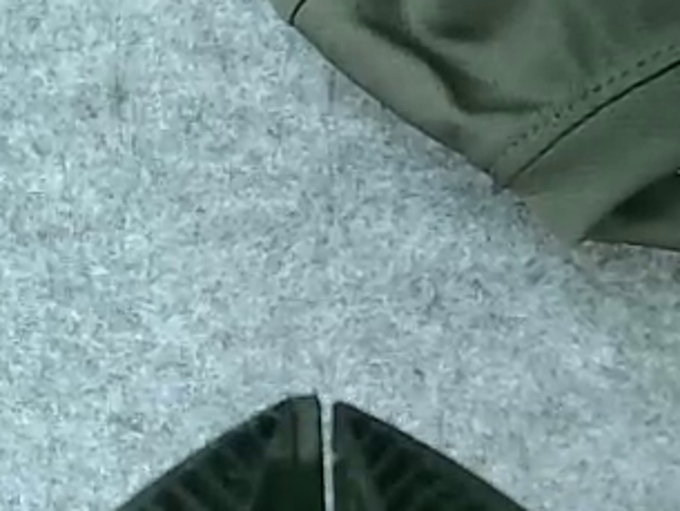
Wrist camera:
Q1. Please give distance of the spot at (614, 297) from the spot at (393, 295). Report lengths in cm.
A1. about 4.9 cm

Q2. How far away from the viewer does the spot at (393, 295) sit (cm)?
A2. about 22.7 cm

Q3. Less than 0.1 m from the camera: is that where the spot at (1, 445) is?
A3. no

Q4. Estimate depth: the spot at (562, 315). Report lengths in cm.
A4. about 21.8 cm

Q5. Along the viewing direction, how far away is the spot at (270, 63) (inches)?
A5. about 8.9 in

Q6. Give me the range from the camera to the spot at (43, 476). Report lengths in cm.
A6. about 26.1 cm

